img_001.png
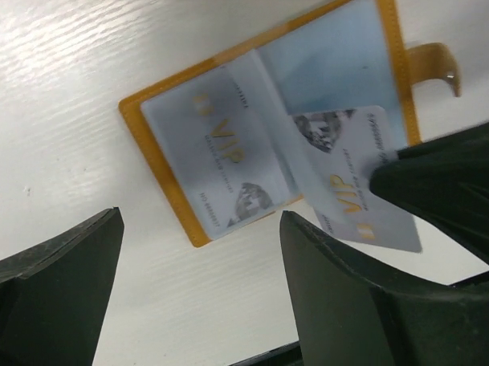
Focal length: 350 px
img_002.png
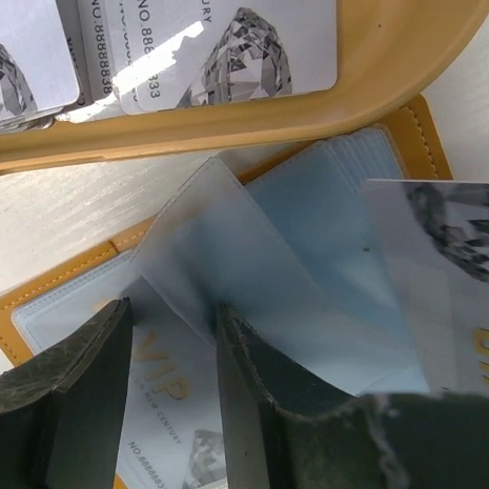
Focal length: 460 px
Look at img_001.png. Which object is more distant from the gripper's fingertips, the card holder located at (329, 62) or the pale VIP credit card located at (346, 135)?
the card holder
